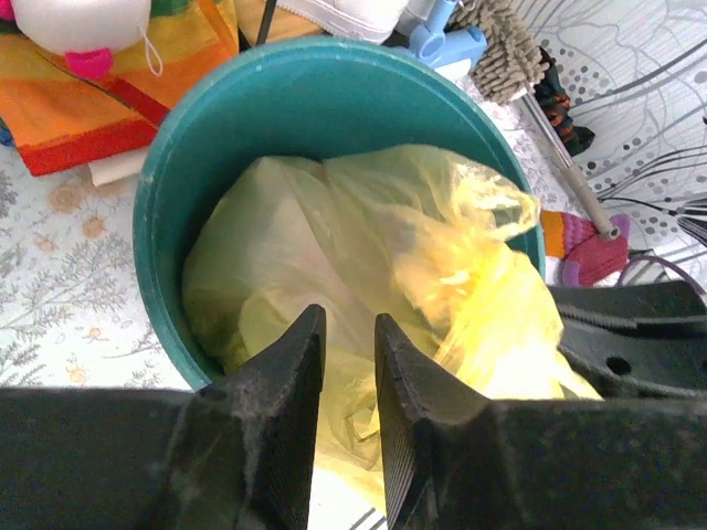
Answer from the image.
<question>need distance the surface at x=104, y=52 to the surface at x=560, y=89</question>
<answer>From the surface at x=104, y=52 to the surface at x=560, y=89 it is 67.7 cm.</answer>
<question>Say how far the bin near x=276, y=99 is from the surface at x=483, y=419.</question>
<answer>The surface at x=483, y=419 lies at a distance from the bin near x=276, y=99 of about 27.9 cm.</answer>
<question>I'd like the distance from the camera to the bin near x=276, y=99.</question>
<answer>From where the picture was taken, the bin near x=276, y=99 is about 27.8 cm away.</answer>
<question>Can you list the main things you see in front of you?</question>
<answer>I see a round teal container, a yellow plastic bag, an orange striped cloth, part of a white and pink item, a light blue object, a shaggy brownish item on a metal rod, a colourful knitted item and some dark cables.</answer>
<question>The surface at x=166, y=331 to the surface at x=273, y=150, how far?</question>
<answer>The Euclidean distance from the surface at x=166, y=331 to the surface at x=273, y=150 measures 17.9 cm.</answer>
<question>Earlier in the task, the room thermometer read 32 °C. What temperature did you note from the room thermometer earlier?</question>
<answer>The room thermometer read 32 °C.</answer>
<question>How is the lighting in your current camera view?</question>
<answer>The scene is brightly lit, with the lower part of the yellow material and some of the pale background looking washed out.</answer>
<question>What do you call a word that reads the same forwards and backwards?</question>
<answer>A palindrome</answer>
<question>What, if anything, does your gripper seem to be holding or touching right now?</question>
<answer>My gripper seems to be touching a thin yellow plastic bag.</answer>
